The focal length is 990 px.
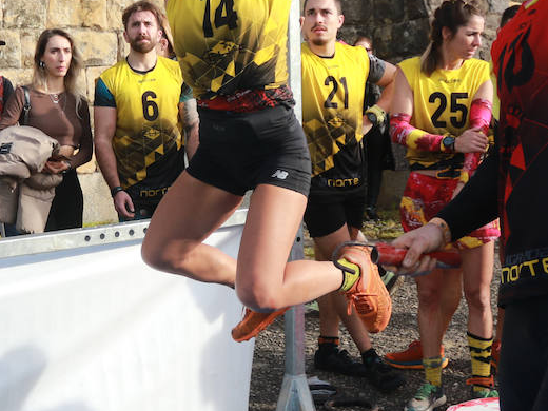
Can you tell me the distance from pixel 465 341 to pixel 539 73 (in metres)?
4.37

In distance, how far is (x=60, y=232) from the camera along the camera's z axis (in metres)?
3.98

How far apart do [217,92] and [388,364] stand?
8.60ft

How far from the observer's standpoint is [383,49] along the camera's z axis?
40.4 ft

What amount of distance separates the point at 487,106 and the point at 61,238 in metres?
2.27

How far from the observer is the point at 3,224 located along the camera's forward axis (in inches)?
236

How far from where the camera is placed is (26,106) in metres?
6.12

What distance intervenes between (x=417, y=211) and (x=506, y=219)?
2.81m

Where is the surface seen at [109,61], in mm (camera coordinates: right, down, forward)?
(-1848, -1611, 10964)

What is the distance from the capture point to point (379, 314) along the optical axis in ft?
12.5

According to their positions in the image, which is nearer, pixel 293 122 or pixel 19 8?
pixel 293 122

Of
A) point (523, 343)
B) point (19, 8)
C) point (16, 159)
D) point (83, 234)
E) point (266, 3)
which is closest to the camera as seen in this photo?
point (523, 343)

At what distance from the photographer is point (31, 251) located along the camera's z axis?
156 inches

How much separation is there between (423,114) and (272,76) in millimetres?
1855

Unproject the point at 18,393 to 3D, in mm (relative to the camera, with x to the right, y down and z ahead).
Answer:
(-1008, 741, 3901)

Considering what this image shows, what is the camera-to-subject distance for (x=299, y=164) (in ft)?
11.8

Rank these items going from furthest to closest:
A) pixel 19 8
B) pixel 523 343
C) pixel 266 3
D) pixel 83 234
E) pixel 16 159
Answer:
pixel 19 8 > pixel 16 159 > pixel 83 234 > pixel 266 3 > pixel 523 343

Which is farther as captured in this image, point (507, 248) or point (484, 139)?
point (484, 139)

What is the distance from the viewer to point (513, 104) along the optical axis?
2.39 meters

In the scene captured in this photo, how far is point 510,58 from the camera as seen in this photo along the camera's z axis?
7.94 ft

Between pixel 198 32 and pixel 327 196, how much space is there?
85.2 inches

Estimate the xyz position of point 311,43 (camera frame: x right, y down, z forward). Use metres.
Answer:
(0.21, -0.92, 5.63)

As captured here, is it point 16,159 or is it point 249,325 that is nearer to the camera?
point 249,325
